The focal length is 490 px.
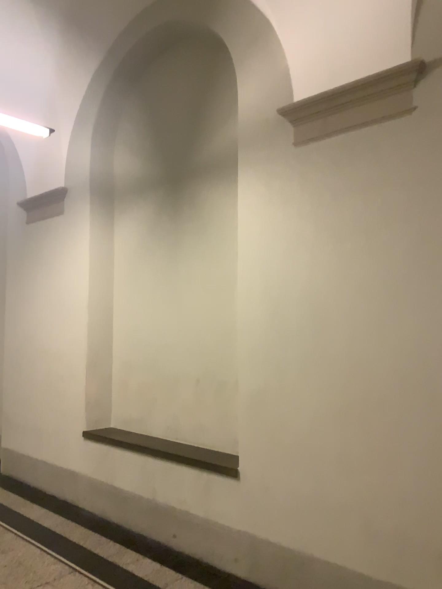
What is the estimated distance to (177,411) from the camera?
409cm

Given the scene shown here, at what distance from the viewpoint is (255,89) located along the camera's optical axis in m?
3.36

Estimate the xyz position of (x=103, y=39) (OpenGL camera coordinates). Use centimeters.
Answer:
(-107, 229, -449)

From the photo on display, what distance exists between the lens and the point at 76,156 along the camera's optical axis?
4855mm

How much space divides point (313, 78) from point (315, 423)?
83.5 inches

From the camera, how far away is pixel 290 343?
3.07 meters

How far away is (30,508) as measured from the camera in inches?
172

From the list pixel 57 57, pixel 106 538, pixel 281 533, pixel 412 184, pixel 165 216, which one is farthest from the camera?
pixel 57 57

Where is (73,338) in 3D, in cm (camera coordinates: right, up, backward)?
(-145, -50, -484)

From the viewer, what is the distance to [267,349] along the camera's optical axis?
10.4 feet

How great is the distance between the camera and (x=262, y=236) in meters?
3.23

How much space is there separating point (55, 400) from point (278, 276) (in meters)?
2.92

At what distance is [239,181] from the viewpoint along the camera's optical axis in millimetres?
3371

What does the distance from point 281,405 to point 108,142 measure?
3119 millimetres

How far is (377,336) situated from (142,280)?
2.43 metres

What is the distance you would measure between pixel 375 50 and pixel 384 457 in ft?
7.47

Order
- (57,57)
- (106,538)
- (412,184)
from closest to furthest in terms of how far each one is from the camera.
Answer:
(412,184)
(106,538)
(57,57)

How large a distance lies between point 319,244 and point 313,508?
1.57m

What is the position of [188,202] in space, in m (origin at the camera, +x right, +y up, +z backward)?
(-0.27, 0.73, -4.16)

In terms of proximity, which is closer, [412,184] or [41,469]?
[412,184]

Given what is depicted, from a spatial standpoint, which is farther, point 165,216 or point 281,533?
point 165,216

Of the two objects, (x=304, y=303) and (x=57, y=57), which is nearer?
(x=304, y=303)

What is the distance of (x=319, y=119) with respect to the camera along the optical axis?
118 inches
